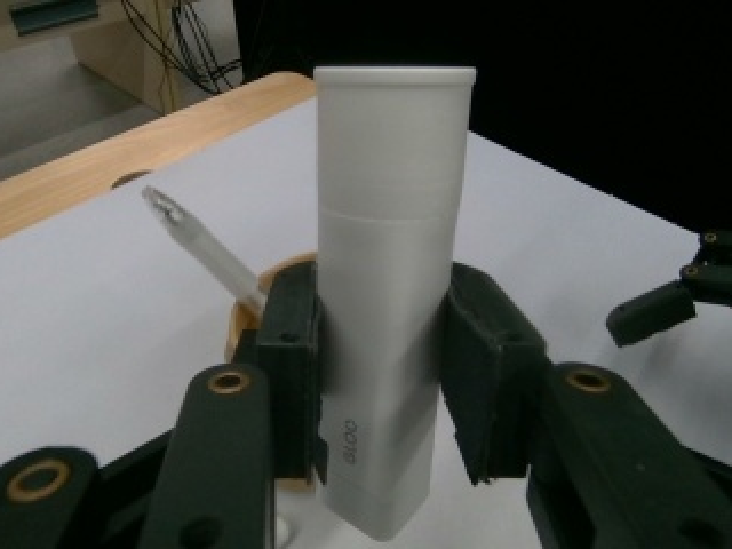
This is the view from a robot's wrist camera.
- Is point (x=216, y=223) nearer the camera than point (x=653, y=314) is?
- no
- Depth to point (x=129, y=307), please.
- 28.4 centimeters
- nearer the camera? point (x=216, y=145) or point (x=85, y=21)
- point (x=216, y=145)
